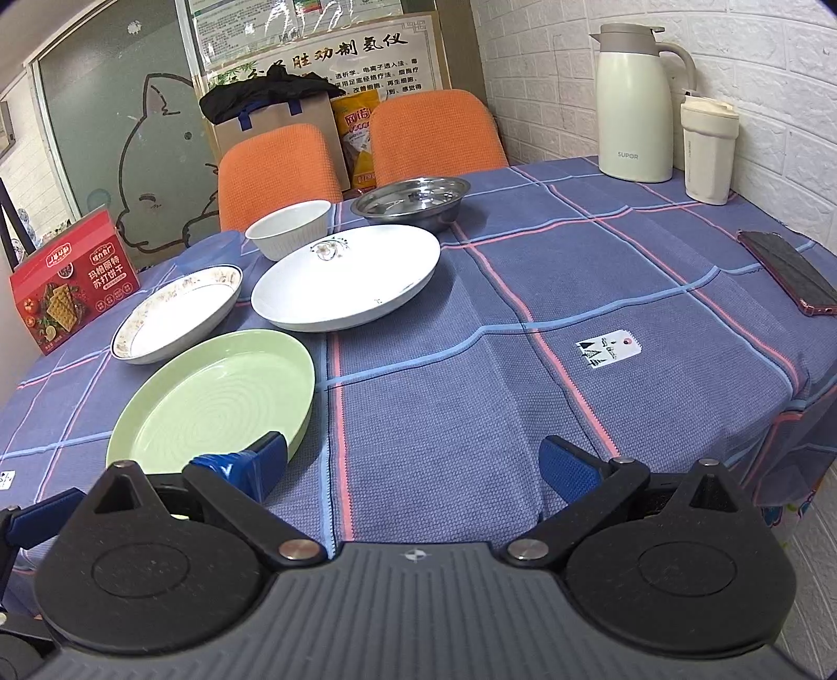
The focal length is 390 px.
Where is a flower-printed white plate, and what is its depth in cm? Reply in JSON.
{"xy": [348, 278], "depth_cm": 38.1}
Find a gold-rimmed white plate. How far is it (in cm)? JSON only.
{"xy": [178, 312], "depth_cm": 40.2}
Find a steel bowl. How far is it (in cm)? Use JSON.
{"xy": [414, 199], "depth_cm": 46.8}
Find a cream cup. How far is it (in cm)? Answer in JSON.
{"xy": [709, 152], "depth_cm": 35.6}
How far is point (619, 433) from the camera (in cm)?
18.7
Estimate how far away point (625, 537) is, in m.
0.053
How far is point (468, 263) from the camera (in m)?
0.361
